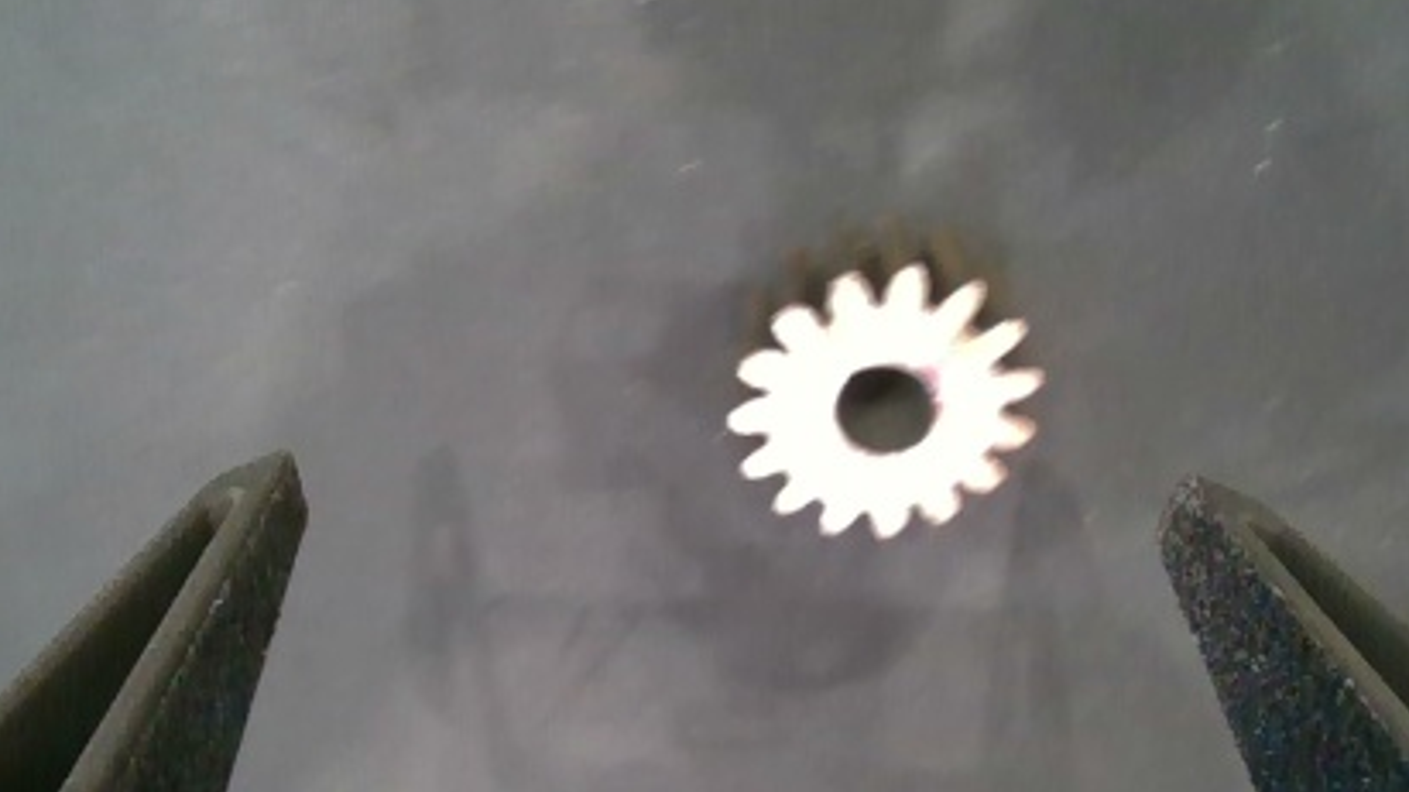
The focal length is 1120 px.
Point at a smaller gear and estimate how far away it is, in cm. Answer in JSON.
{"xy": [886, 406], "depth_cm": 16.2}
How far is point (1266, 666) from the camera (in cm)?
10.5
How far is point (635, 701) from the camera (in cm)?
22.2
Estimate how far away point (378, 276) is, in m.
0.17
